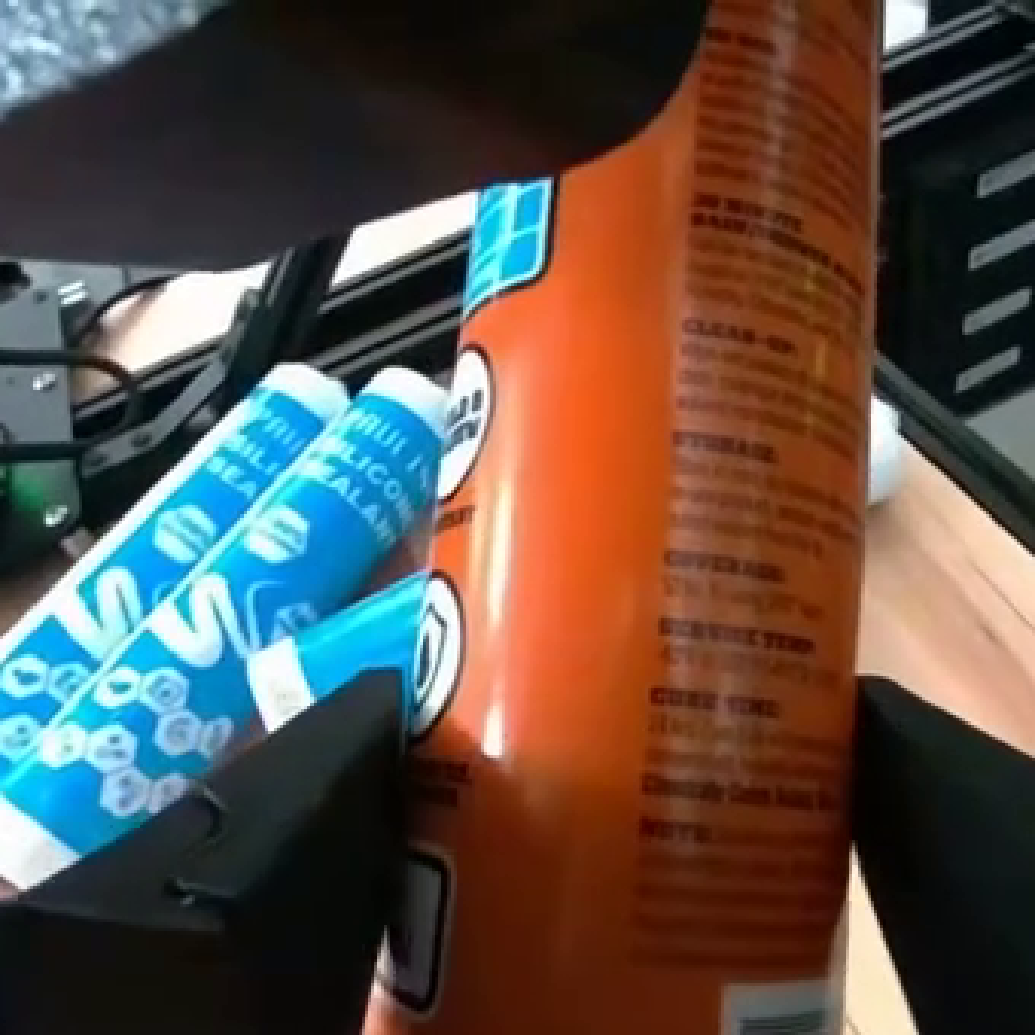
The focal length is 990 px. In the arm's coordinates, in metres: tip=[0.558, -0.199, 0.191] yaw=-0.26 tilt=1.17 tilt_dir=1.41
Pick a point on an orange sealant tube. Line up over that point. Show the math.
Orange sealant tube: pixel (677, 519)
Going straight down, the gripper lands at: (651, 728)
Gap right in the image ≈ 0.008 m
Gap up in the image ≈ -0.001 m
Image right, in the arm's axes = (cos(yaw), sin(yaw)) = (cos(-0.26), sin(-0.26)) = (0.966, -0.257)
Image up, in the arm's axes = (-sin(yaw), cos(yaw)) = (0.257, 0.966)
Move = gap right × image right + gap up × image up = 0.008 × (0.966, -0.257) + (-0.001) × (0.257, 0.966) = (0.007, -0.003) m
Target = tip + move = (0.558, -0.199) + (0.007, -0.003) = (0.565, -0.202) m
Length of the move = √(0.007² + (-0.003)²) = 0.008 m
Lined up before the move (within 0.02 m)? 0.008 < 0.02, so yes
